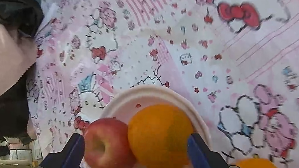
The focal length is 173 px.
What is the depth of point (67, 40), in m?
0.426
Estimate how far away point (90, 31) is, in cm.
37.3
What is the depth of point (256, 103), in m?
0.153
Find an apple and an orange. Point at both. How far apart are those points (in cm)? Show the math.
Apple: at (109, 147), depth ≈ 20.1 cm
Orange: at (160, 139), depth ≈ 16.3 cm
Gap across the image ≈ 6.0 cm
Depth gap = 20.1 - 16.3 = 3.8 cm
Distance = √(gap across the image² + depth gap²) = √(6.0² + 3.8²) = 7.1 cm
